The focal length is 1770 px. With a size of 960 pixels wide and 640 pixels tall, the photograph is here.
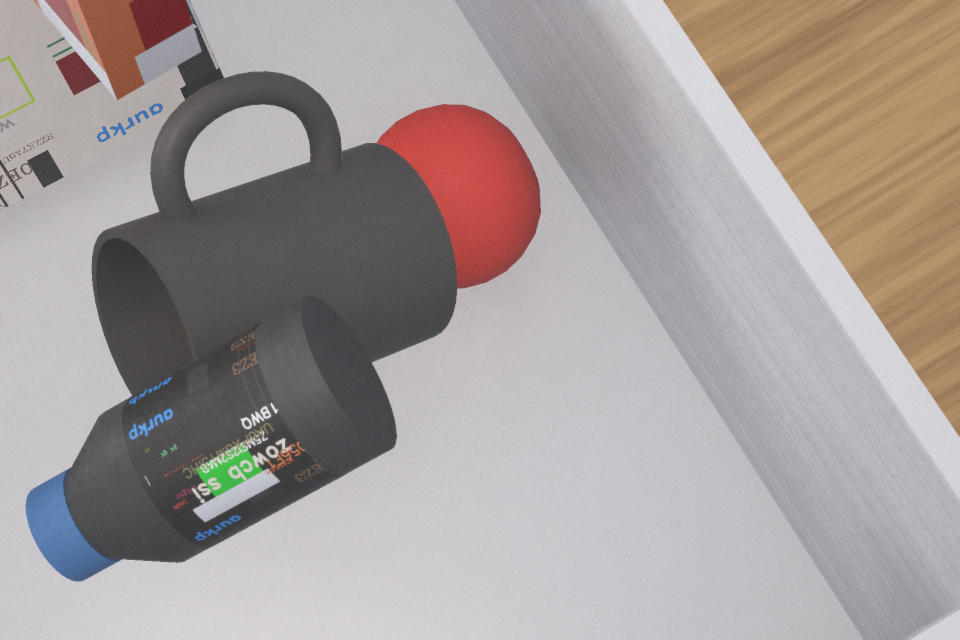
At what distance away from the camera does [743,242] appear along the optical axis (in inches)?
19.56

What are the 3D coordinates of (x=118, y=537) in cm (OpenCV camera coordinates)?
(-9.8, 5.9, 48.1)

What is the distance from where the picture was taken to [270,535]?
0.610 m

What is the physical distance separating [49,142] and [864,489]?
30.5cm

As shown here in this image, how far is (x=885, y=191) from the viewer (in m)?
0.650

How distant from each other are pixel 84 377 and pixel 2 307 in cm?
4.1

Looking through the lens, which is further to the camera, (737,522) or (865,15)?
(865,15)

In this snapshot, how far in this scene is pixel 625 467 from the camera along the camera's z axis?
616 millimetres

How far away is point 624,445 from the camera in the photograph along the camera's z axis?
2.029 ft

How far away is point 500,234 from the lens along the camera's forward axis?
589 mm

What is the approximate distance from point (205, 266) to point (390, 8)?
194 mm

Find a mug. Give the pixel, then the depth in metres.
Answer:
(272, 243), 0.522 metres

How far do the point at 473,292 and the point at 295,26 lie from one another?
0.125m

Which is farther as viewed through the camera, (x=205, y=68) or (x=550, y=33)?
(x=205, y=68)

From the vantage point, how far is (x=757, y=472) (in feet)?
2.015

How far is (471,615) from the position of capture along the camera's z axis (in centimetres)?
60.1

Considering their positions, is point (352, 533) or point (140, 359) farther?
point (352, 533)

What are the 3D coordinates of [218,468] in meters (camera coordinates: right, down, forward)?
(-0.069, 0.039, 0.468)
